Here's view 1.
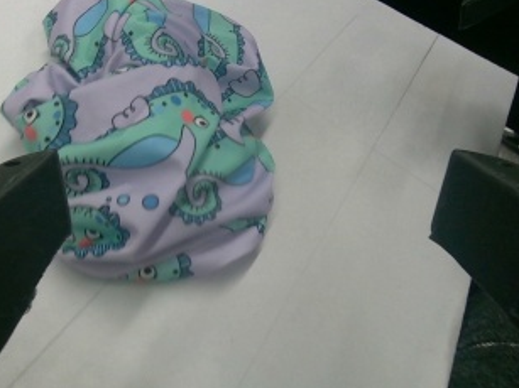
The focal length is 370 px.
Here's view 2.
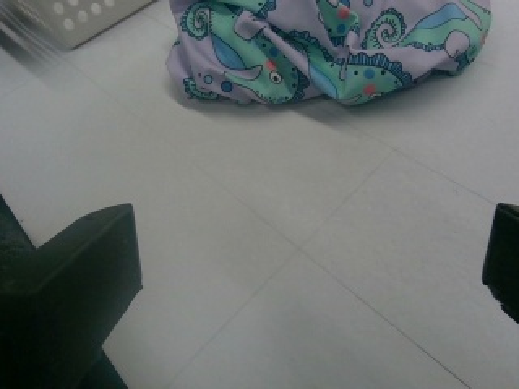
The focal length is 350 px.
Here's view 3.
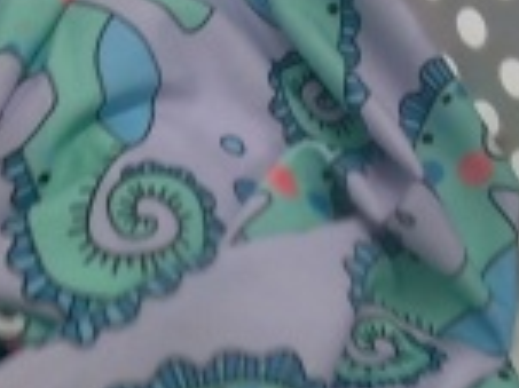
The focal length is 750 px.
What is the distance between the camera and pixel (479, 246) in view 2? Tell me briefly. That's 7.1 inches.
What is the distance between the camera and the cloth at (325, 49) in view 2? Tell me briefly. Roughly 9.6 inches.
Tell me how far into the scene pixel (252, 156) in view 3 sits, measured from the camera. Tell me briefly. 6.9 inches from the camera.
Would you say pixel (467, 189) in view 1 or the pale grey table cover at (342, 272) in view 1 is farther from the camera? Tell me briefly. the pale grey table cover at (342, 272) in view 1
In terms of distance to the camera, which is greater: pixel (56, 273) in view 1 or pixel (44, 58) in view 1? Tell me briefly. Looks like pixel (44, 58) in view 1.
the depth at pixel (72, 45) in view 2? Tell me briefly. The depth is 13.6 inches.
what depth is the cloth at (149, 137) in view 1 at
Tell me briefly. It's 7.0 inches away.
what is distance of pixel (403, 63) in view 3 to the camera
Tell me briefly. Around 6.9 inches.
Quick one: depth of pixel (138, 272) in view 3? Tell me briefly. About 5.6 inches.
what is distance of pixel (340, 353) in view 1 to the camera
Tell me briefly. It's 8.6 inches away.
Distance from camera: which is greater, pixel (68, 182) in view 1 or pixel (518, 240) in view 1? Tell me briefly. That would be pixel (68, 182) in view 1.
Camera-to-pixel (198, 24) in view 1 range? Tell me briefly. 11.1 inches or so.
